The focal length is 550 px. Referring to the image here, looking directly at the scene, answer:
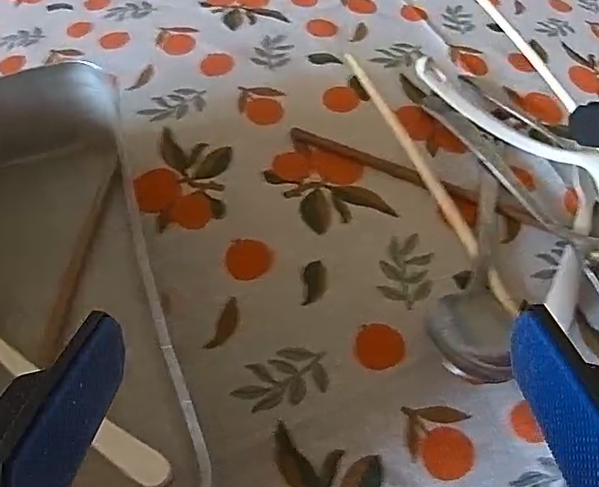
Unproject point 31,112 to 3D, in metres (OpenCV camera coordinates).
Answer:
(-0.133, -0.061, 0.245)

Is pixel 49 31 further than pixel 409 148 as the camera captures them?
Yes

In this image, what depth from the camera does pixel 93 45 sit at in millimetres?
325

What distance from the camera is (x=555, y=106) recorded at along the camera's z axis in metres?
0.31

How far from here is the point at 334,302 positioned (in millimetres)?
231

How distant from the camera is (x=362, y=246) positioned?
9.73 inches

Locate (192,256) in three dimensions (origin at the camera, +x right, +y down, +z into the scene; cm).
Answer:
(-4.7, 0.6, 24.1)

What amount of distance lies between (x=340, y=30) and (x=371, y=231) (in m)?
0.16

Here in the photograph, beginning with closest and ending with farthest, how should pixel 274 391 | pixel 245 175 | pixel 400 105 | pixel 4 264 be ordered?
pixel 274 391, pixel 4 264, pixel 245 175, pixel 400 105

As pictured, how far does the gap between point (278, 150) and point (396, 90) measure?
0.274ft

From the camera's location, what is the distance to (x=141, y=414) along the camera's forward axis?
20.0 centimetres

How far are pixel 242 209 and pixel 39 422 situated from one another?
0.18 metres

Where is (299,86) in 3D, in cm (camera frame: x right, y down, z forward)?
(0.0, -8.9, 30.6)

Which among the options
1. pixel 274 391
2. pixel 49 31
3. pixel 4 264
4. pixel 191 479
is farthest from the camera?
pixel 49 31

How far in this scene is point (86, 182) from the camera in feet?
0.85

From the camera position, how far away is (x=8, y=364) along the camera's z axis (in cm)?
19.1

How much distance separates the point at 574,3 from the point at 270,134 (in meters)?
0.29

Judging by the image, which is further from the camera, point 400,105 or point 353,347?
point 400,105

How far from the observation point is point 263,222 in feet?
0.83

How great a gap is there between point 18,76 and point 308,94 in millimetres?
158

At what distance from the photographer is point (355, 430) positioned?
20.0 centimetres

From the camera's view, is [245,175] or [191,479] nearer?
[191,479]

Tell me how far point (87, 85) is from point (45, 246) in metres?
0.08
